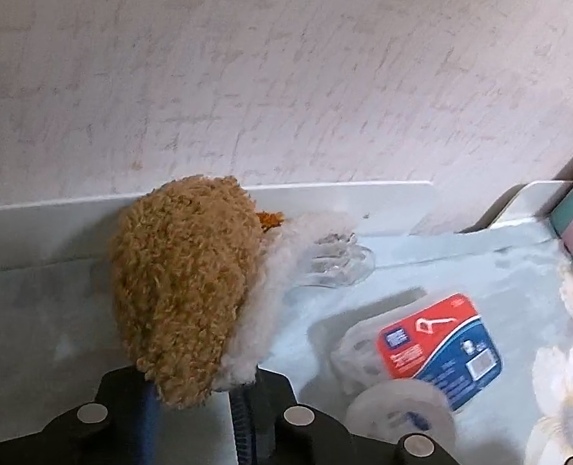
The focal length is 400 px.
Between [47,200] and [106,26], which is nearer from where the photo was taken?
[106,26]

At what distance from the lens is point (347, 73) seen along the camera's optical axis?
0.130 metres

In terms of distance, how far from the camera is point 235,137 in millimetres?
134

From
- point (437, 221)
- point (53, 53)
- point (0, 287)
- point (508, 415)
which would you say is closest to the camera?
point (53, 53)

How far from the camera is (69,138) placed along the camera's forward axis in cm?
10.8

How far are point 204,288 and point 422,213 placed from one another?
6.17 inches

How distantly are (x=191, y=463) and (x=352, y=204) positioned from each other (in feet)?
0.422

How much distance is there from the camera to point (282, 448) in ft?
0.240

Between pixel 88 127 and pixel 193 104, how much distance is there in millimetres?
33

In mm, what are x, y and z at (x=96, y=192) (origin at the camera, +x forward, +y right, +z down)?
(127, -66, -15)

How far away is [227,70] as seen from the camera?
11.3 centimetres

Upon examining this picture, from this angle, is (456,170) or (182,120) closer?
(182,120)

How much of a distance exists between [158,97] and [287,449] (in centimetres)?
10.1

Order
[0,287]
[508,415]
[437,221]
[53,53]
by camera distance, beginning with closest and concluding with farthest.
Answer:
[53,53]
[0,287]
[508,415]
[437,221]

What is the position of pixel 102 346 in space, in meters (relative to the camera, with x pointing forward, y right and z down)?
(0.118, -0.060, 0.038)

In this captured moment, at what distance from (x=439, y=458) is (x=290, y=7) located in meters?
0.120

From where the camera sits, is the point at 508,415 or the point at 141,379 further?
the point at 508,415

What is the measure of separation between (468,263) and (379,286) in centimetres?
7.7

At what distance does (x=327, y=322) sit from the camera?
6.22 inches

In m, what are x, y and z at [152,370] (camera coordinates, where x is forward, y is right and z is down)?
(0.086, -0.031, 0.033)

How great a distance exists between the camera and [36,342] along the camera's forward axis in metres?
0.109

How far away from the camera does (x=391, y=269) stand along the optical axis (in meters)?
0.191

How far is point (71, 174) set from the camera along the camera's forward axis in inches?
4.61
